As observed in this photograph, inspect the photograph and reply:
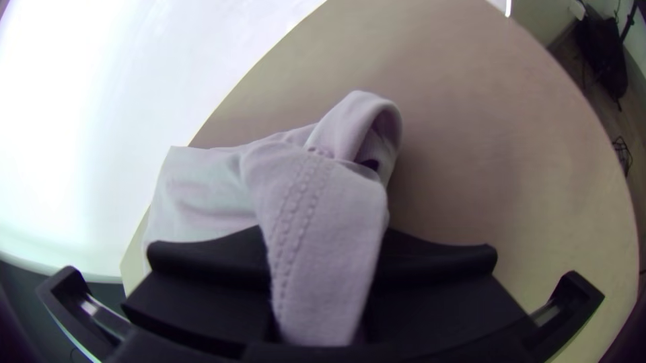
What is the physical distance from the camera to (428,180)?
0.322ft

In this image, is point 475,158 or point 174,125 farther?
point 174,125

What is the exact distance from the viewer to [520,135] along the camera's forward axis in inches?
3.01

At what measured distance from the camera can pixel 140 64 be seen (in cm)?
17.4

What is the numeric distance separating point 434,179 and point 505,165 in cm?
3.6

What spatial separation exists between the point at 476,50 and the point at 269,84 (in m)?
0.15

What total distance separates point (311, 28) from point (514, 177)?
16.6cm

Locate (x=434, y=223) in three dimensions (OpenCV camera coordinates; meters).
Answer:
(0.051, 0.032, 0.093)

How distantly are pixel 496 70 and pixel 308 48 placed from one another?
12.7 cm

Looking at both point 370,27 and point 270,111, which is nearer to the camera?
point 370,27

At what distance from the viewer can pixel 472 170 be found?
88mm

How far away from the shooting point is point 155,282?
34 millimetres

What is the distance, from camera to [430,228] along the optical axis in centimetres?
9.3

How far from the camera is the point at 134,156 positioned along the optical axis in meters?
0.27

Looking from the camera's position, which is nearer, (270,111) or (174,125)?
(270,111)

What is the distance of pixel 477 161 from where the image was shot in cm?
8.7

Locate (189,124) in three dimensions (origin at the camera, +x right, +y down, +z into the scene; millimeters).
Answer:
(-175, -39, 268)

